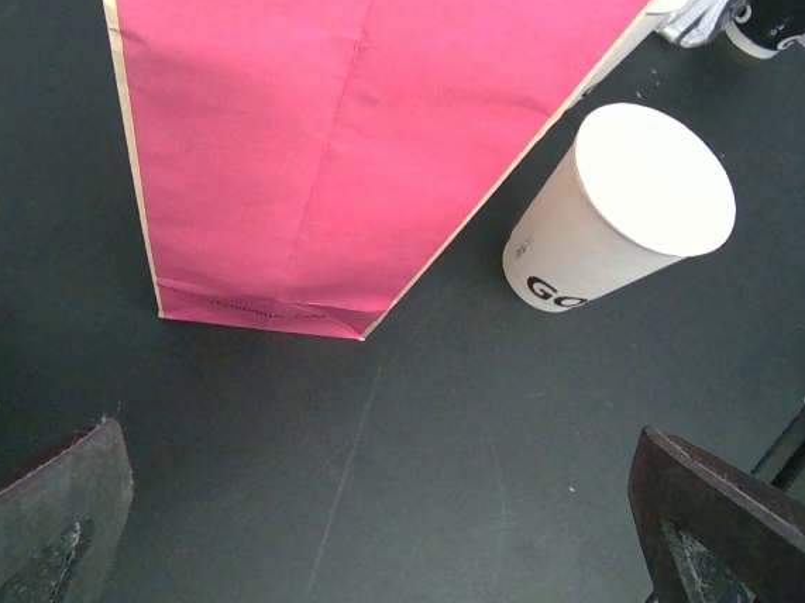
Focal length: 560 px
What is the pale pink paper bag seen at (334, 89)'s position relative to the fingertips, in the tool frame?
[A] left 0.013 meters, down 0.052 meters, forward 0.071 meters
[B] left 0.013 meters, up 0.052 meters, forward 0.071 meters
[B]
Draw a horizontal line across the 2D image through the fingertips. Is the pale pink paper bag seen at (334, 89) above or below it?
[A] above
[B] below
[A]
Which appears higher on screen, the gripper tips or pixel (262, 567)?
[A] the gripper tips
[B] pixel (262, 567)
[A]
